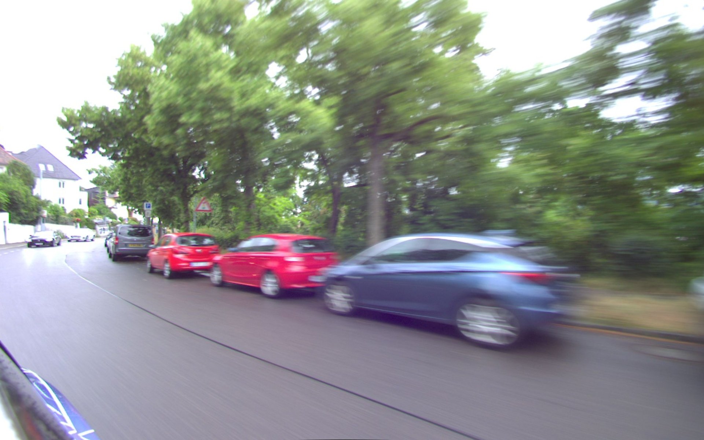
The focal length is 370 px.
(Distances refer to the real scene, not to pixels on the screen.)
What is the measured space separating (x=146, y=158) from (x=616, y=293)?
60.7 feet

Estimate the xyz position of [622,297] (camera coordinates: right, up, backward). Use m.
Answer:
(5.10, -1.42, -6.76)

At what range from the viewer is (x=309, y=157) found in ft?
37.4

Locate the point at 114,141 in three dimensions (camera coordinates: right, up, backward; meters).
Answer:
(-12.01, 3.88, -18.94)

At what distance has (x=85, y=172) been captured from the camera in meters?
36.8

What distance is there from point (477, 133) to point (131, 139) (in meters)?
16.1

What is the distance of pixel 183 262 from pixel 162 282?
816mm

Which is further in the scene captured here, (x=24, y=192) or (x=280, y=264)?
(x=24, y=192)

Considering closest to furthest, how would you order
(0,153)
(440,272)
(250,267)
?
(440,272)
(250,267)
(0,153)

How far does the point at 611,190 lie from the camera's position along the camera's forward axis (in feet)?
34.4

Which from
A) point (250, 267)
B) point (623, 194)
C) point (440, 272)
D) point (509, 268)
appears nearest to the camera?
point (509, 268)

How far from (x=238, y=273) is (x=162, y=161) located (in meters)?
11.7

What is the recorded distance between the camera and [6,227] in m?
37.6

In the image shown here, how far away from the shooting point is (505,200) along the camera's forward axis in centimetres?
977

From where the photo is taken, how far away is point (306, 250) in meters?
8.64

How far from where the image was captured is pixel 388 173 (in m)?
16.6

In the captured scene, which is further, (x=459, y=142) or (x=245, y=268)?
(x=245, y=268)

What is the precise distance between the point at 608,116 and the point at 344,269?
221 inches

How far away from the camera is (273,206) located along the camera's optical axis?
30.2 metres

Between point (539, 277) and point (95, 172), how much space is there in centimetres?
4358

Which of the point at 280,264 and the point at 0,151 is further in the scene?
the point at 0,151

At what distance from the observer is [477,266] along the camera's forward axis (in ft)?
15.2

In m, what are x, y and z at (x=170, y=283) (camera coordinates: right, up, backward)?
(-5.43, -1.93, -11.25)
